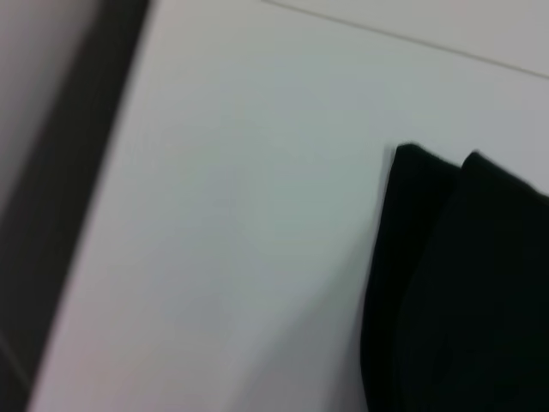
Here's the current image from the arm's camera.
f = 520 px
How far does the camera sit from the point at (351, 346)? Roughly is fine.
It's about 245 millimetres away.

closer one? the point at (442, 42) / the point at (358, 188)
The point at (358, 188) is closest.

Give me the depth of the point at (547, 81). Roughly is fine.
I'd estimate 388 millimetres.

